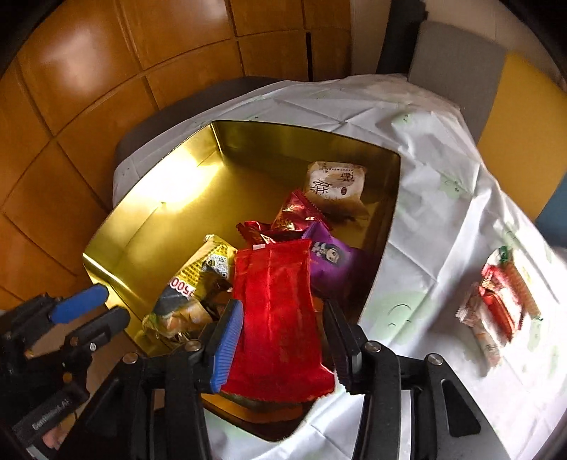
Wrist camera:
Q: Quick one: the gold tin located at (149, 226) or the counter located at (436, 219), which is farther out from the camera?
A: The gold tin is deeper.
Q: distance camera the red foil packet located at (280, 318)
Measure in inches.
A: Looks like 4.7 in.
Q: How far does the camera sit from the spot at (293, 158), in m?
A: I'd estimate 0.275 m.
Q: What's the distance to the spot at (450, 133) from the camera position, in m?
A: Its depth is about 0.294 m.
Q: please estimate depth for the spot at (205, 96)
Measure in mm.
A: 543 mm.
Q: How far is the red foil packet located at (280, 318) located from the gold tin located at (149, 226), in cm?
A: My estimate is 22.7 cm.
